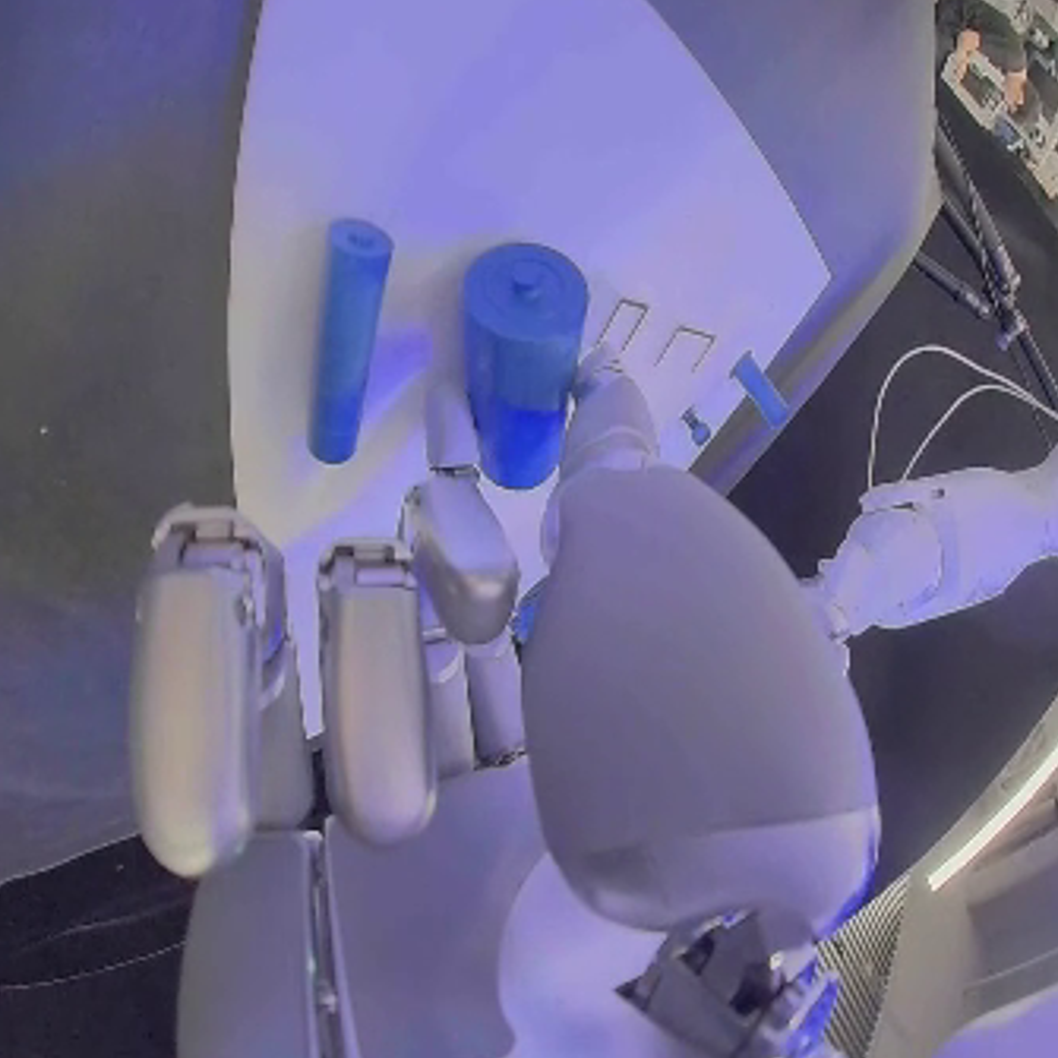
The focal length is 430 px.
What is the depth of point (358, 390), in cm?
9.6
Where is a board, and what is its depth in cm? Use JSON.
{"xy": [532, 39], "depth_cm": 7.1}
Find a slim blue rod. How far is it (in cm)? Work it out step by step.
Pixel: (348, 336)
Endpoints: (337, 464), (361, 222)
Size in pixels = √((361 - 337)² + (464 - 222)²) = 243 px
Real size ≈ 5.0 cm
Distance from the camera = focal length × real size / size in pixels = 430 × 5.0 / 243 = 8.8 cm
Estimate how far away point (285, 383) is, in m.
0.10
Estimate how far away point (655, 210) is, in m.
0.13
